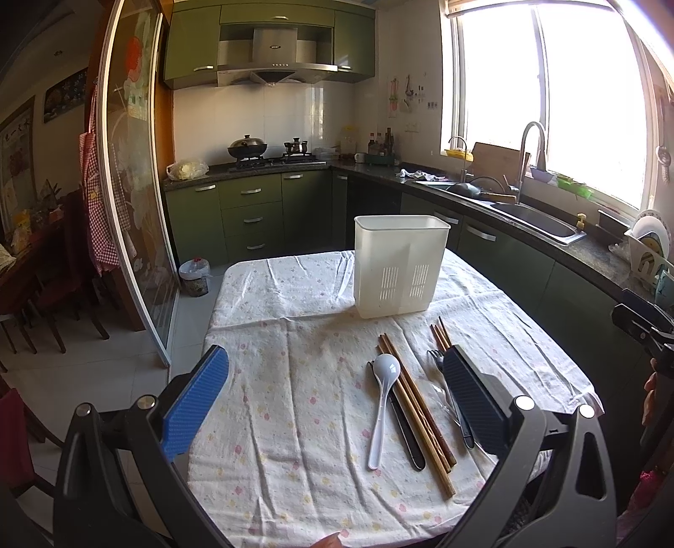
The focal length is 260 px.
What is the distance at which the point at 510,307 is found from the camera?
17.33 inches

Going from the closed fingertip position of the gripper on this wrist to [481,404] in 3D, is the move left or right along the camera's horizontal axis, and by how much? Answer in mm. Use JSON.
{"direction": "right", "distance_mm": 52}

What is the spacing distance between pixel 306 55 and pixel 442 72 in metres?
1.305

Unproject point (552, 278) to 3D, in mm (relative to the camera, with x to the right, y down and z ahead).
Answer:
(644, 6, 569)

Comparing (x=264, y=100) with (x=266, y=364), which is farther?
(x=264, y=100)

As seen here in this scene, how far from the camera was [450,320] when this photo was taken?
1.369 ft

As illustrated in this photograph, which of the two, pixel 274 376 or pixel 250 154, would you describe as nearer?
pixel 274 376

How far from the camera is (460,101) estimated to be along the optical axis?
1.353 metres

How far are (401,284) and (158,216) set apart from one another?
1638 millimetres

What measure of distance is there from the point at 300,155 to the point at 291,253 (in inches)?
32.77

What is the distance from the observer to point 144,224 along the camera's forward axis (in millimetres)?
1128

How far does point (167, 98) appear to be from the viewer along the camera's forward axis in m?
1.435

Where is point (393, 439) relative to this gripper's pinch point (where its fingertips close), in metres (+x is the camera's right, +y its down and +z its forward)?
(0.065, 0.144, 0.109)

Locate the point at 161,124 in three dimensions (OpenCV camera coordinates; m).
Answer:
(-1.368, -1.193, 1.444)

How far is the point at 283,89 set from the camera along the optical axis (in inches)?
74.10

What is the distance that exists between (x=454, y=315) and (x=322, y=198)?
1731 mm

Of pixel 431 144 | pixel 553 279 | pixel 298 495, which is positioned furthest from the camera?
pixel 431 144

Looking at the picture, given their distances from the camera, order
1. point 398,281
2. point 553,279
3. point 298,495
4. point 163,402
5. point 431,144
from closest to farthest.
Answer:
point 163,402
point 298,495
point 398,281
point 553,279
point 431,144

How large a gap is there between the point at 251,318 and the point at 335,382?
19.3cm

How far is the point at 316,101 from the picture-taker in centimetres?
205.1

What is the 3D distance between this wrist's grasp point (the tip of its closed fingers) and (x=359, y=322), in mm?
289

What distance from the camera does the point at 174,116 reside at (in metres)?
1.608

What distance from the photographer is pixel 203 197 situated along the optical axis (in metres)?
1.611

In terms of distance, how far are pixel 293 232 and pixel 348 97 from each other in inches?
59.19

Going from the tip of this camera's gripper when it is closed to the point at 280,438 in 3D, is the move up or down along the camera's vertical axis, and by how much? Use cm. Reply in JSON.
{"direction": "down", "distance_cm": 14.2}

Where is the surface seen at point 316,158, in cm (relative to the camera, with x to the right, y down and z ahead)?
(-17.7, -112.1, 228.7)

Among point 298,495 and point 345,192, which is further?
point 345,192
